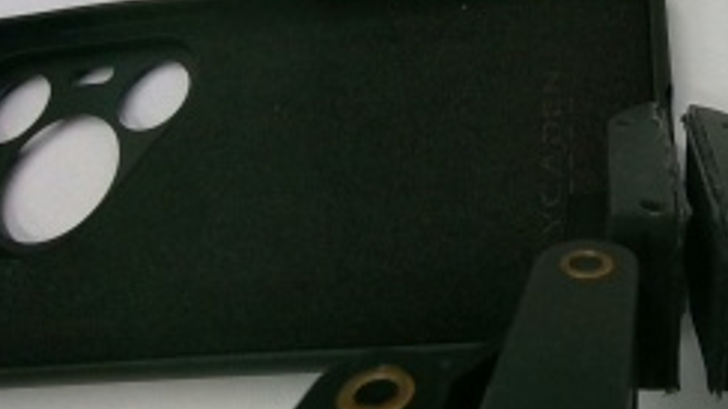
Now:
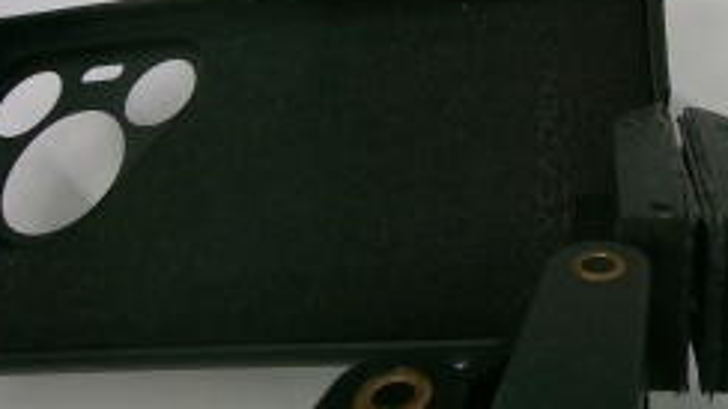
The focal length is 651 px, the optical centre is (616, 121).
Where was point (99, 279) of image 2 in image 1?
moved
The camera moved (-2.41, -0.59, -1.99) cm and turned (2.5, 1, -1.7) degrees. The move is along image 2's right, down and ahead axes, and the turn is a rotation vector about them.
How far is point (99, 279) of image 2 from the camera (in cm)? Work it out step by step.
In image 1: it moved, so can't triangulate
Depth by eye ≈ 11.0 cm
